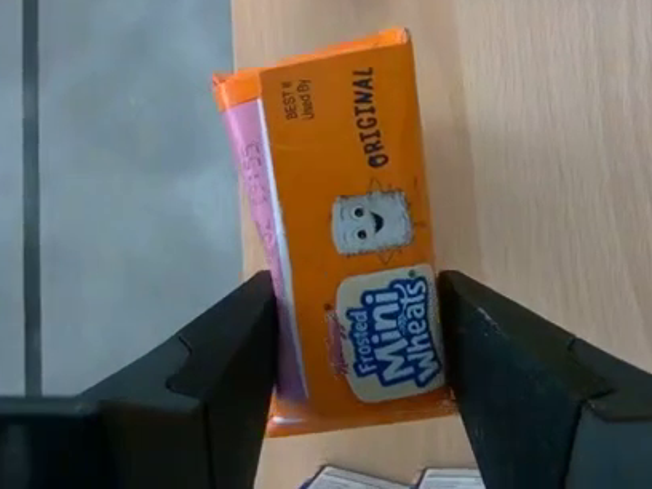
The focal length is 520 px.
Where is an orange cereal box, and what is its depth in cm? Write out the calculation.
Position in the image: (320, 112)
Endpoints: (311, 55), (369, 425)
Span in the image = sqrt((369 - 311)^2 + (425 - 55)^2) = 375 px
Real span ≈ 6.5 cm
Depth = focal length * real span / span in the image = 520 * 6.5 / 375 = 9.0 cm
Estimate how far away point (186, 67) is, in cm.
150.1
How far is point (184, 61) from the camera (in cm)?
150.5
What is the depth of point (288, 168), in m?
0.089
